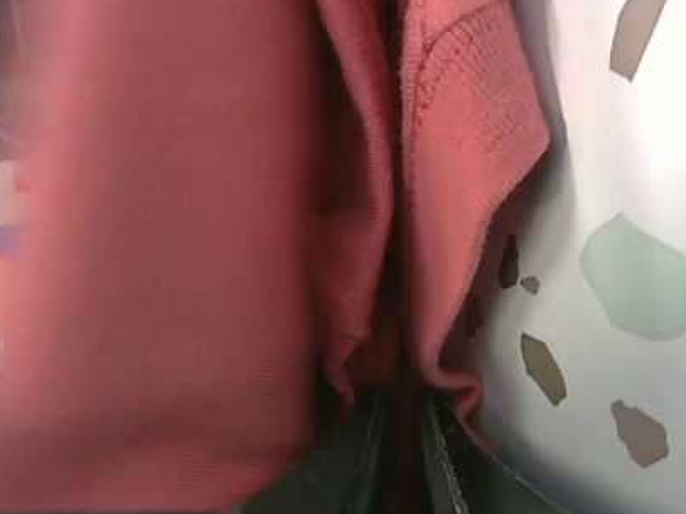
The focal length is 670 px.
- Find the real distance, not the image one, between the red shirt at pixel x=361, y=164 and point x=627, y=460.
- 7.0 centimeters.
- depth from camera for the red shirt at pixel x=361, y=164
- 12.6 centimeters.
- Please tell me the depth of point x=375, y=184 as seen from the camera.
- 12.1 centimeters.
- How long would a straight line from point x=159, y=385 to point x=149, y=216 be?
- 2.7 centimeters.
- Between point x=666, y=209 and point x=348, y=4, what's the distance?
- 6.4 centimeters.
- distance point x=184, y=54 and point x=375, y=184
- 3.8 centimeters.
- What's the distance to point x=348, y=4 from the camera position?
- 11.6 centimeters.
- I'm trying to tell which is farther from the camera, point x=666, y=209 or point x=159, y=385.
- Point x=159, y=385.
